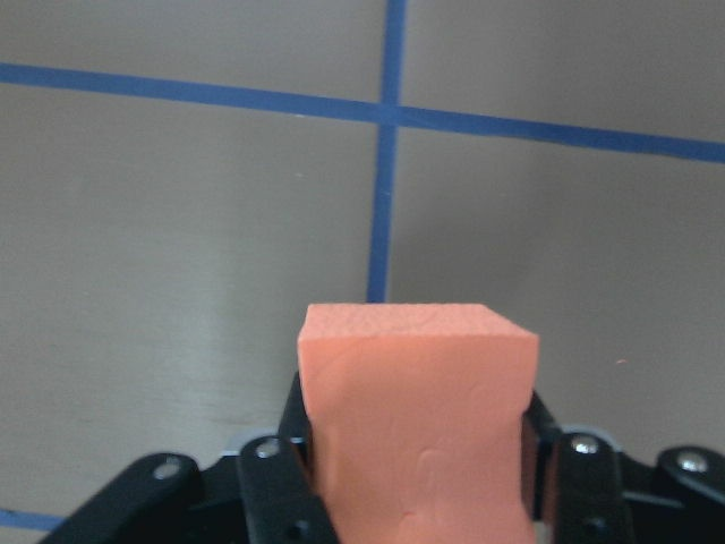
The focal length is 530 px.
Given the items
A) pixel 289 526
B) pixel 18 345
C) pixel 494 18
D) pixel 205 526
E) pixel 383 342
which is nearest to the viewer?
pixel 289 526

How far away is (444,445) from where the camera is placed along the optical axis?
0.435ft

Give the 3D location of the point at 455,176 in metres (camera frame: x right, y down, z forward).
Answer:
(0.043, -0.048, 0.272)

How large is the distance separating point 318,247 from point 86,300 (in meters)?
0.127

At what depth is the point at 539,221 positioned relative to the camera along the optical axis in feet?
0.897

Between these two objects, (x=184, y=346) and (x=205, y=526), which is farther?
(x=184, y=346)

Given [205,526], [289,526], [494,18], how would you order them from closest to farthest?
1. [289,526]
2. [205,526]
3. [494,18]

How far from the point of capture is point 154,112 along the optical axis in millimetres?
270

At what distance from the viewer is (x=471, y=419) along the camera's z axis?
0.433ft

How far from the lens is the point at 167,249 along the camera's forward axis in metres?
0.278

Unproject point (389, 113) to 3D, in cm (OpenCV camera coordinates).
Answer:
(0.9, -7.9, 26.9)

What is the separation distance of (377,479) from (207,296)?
0.176m

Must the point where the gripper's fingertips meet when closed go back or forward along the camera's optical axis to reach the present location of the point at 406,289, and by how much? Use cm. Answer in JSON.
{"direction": "forward", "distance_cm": 11.9}

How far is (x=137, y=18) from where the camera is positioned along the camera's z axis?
0.871 ft

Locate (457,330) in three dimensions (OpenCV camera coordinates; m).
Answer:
(0.022, 0.015, 0.136)

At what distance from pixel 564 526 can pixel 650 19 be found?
0.268 m

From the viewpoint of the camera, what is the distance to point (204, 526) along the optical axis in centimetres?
10.0

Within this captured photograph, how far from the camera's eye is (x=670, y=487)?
101mm

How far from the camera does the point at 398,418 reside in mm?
131

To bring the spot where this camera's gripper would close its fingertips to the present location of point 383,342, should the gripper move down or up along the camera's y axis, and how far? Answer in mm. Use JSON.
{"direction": "up", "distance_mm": 21}

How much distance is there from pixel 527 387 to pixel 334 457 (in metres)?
0.051

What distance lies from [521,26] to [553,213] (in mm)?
95

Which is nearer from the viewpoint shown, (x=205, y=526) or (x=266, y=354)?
(x=205, y=526)

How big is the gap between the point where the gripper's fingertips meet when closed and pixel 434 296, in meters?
0.124

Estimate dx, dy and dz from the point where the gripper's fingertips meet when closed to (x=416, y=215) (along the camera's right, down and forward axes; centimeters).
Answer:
(1.2, -6.7, 11.5)

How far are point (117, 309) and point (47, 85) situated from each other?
0.120 meters
